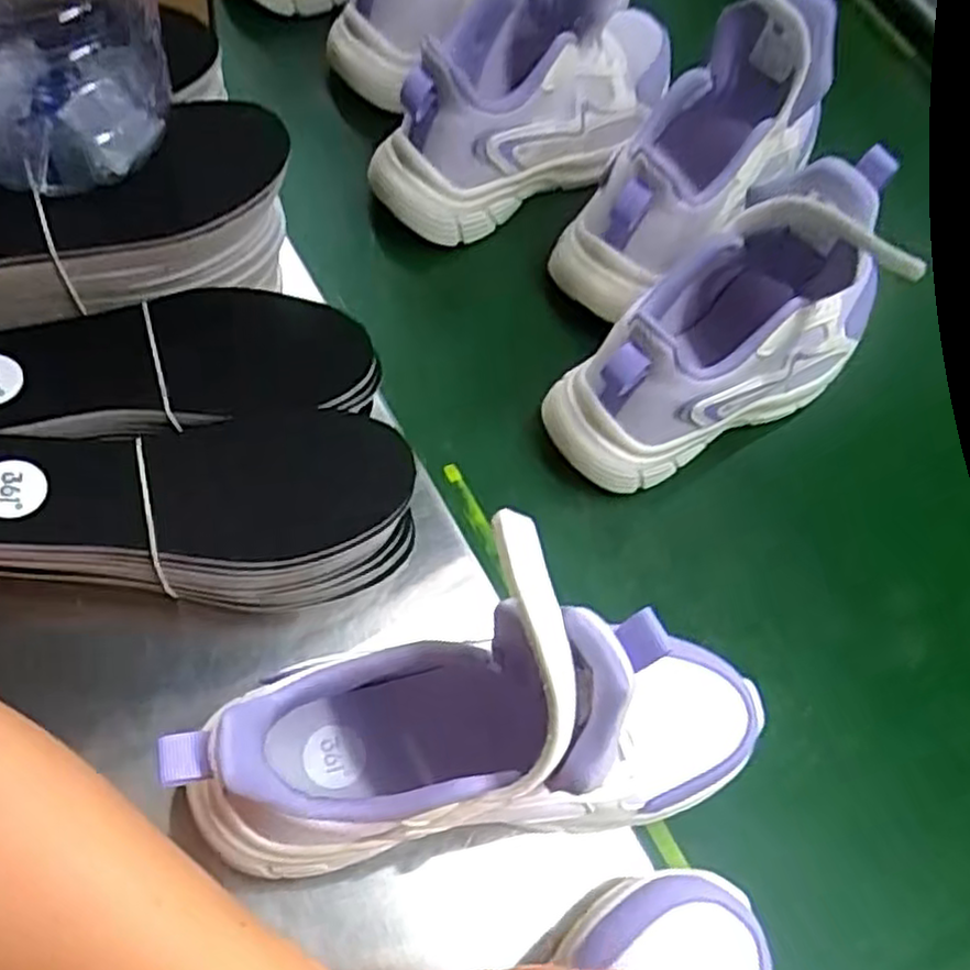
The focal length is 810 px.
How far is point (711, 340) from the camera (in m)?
0.39
